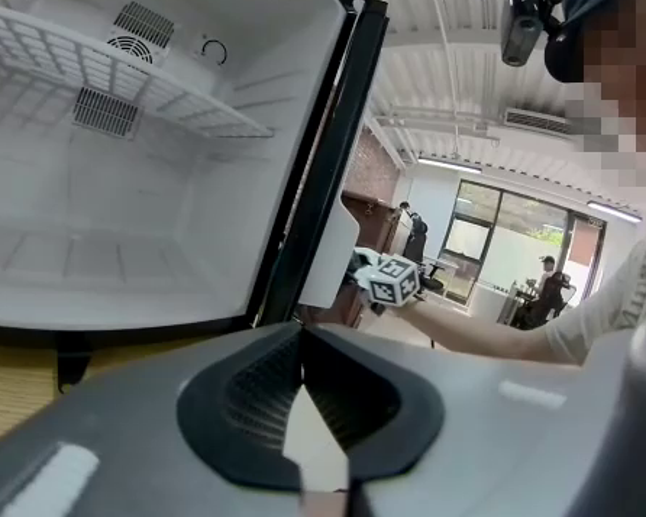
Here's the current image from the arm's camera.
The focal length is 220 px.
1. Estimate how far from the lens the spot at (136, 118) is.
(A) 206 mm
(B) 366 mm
(A)
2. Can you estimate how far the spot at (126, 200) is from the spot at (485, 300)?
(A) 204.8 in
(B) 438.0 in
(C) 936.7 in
(A)
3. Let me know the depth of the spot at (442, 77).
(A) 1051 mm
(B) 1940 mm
(B)
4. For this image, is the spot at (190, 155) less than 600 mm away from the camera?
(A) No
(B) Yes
(B)
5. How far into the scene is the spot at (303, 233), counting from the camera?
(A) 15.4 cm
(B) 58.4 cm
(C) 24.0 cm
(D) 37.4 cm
(C)
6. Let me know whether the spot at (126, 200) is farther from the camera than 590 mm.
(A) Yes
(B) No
(B)
